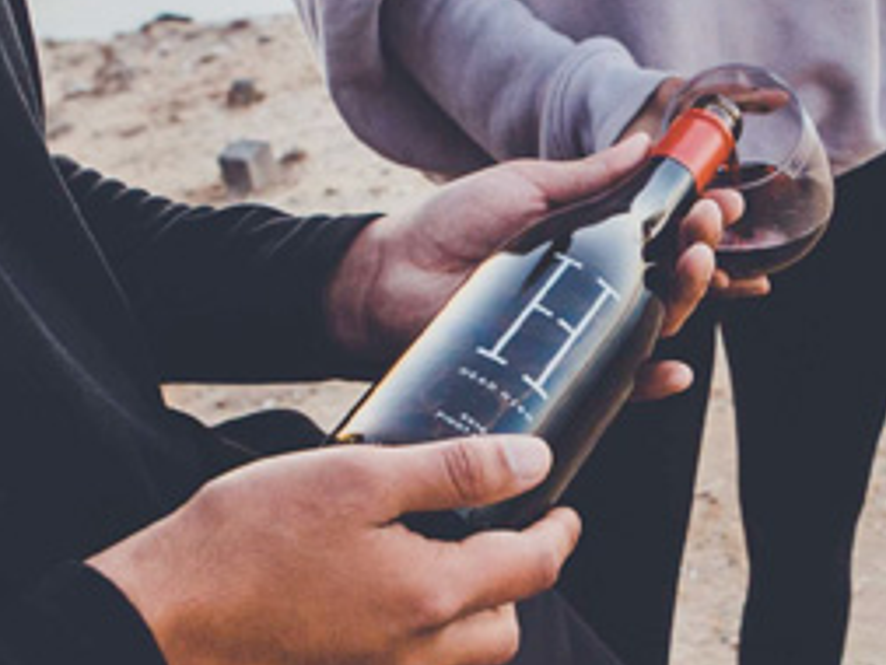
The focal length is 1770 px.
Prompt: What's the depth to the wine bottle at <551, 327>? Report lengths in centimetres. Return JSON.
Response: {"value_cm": 69.2}

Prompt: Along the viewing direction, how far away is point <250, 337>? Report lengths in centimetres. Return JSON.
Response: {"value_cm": 77.3}

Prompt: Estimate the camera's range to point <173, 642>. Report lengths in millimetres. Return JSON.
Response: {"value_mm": 572}

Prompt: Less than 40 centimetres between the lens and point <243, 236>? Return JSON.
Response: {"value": false}

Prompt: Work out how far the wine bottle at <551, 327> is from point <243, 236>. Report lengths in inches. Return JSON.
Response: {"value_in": 6.7}

